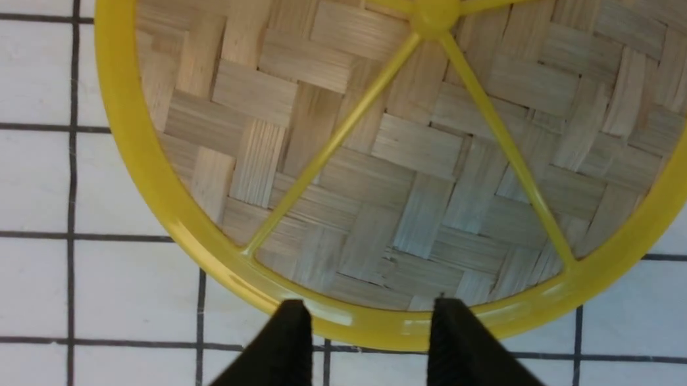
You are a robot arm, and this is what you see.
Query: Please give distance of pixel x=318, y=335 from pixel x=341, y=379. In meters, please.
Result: Just about 0.030m.
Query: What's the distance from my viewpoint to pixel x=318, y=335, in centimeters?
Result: Depth: 20.7cm.
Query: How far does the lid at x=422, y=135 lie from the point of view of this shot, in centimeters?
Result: Around 19.2cm.
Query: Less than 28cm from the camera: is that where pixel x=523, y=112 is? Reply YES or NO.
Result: YES
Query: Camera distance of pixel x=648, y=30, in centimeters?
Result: 19.7cm from the camera.
